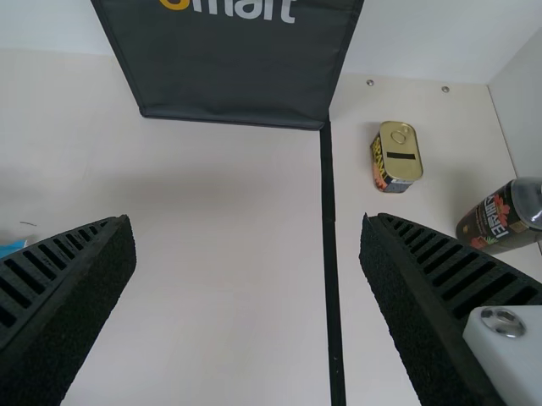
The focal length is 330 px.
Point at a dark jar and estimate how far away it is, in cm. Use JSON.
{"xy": [508, 216], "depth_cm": 38.2}
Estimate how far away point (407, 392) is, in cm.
38.8
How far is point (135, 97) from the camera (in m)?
0.498
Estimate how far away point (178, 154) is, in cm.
50.5
